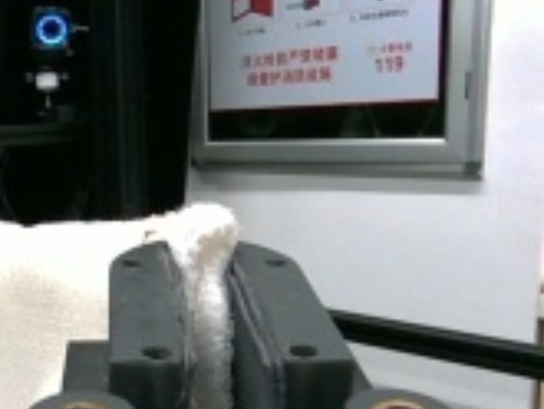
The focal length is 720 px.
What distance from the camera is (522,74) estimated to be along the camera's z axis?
1.288 m

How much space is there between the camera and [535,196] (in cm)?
129.2

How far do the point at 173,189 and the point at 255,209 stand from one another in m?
0.211

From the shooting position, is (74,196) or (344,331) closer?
(344,331)

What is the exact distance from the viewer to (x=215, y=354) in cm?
9.5

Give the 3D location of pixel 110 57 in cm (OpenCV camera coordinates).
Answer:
(-30.1, -27.2, 131.7)

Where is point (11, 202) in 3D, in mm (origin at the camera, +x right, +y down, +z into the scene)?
(-511, -5, 1349)

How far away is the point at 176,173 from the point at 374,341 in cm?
52.9

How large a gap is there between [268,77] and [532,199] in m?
0.545

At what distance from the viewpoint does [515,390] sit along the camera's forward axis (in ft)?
4.421

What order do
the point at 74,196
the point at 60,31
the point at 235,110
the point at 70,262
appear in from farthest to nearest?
the point at 235,110
the point at 74,196
the point at 60,31
the point at 70,262

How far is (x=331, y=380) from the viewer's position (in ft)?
0.256

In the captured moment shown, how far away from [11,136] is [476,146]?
0.810 metres

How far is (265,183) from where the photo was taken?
1552 mm

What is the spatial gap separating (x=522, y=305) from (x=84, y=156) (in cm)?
84.8

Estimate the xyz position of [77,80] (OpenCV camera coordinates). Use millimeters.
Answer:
(-380, -241, 1371)

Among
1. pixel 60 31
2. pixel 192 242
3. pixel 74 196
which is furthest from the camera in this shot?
pixel 74 196

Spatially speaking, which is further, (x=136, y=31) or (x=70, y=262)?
(x=136, y=31)

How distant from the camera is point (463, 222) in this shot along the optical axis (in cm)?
135.5

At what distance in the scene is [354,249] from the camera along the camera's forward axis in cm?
146.3

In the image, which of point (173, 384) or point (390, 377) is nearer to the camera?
point (173, 384)

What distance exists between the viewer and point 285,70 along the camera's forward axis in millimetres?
1483

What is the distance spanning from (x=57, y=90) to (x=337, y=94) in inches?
21.14
